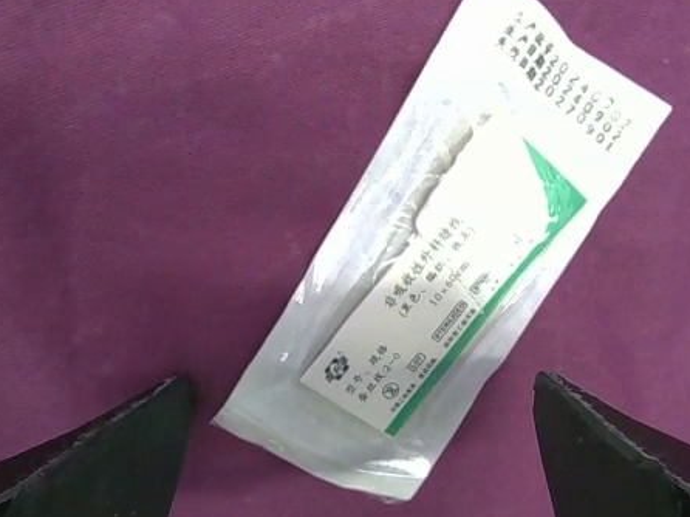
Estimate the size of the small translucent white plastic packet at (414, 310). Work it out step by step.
True span: about 12.5 cm
Endpoints: (316, 476), (573, 44)
Apparent span = sqrt((573 - 316)^2 + (476 - 44)^2) = 503 px
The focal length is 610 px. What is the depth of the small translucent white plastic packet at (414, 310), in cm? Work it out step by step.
Distance = focal length * true span / apparent span = 610 * 12.5 / 503 = 15.2 cm
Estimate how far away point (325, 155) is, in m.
0.138
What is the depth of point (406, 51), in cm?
13.6
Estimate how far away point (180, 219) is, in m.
0.135
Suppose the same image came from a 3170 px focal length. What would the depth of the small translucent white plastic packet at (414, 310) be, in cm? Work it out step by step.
Distance = focal length * true span / apparent span = 3170 * 12.5 / 503 = 78.8 cm
